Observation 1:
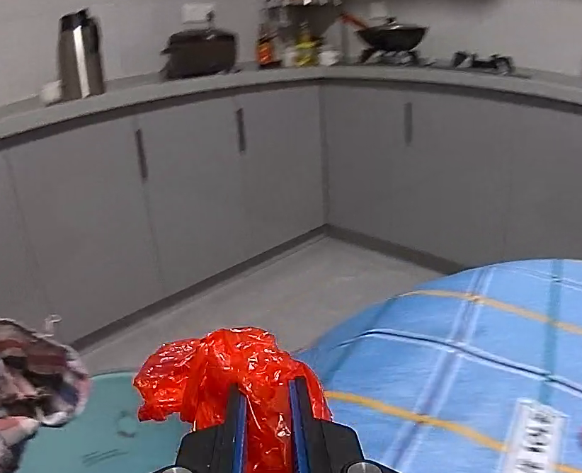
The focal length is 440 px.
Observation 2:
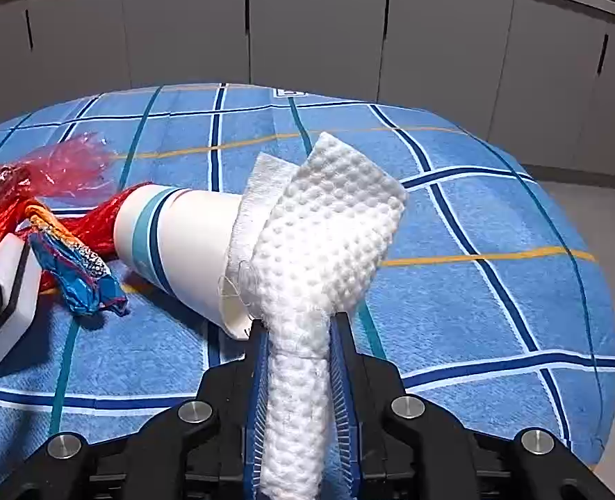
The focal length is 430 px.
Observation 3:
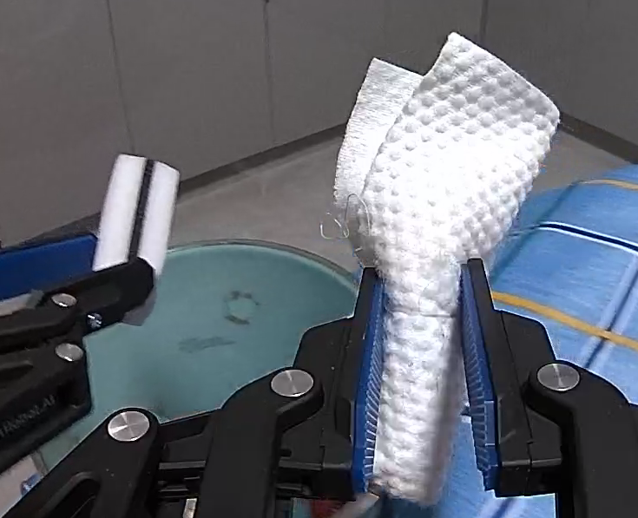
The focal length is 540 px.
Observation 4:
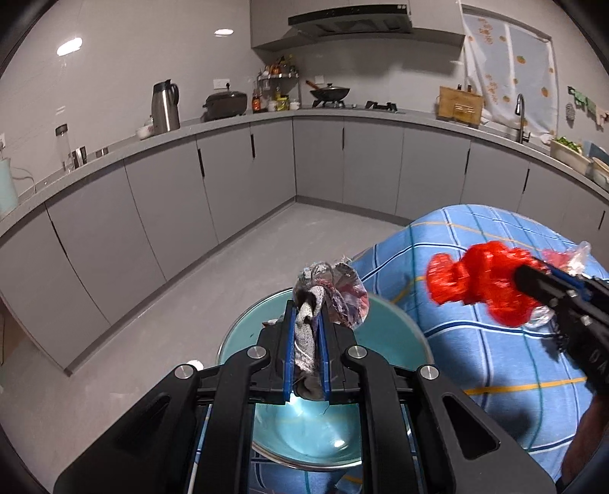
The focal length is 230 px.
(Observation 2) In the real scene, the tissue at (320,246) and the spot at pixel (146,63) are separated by 144 cm, point to point.
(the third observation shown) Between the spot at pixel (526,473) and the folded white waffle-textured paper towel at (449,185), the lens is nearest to the spot at pixel (526,473).
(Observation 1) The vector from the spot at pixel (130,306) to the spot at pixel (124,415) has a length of 109 cm.
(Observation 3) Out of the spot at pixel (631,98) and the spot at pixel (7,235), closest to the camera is the spot at pixel (7,235).
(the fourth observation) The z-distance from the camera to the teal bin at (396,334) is 26 cm.
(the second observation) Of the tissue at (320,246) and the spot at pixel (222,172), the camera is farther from the spot at pixel (222,172).
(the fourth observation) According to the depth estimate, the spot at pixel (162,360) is 78 cm from the camera.
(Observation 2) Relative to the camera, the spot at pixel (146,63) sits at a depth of 129 cm.
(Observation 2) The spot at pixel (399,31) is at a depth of 120 cm.
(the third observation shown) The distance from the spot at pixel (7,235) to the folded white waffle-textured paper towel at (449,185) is 131 cm.
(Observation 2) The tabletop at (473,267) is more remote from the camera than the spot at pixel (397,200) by 11 cm.
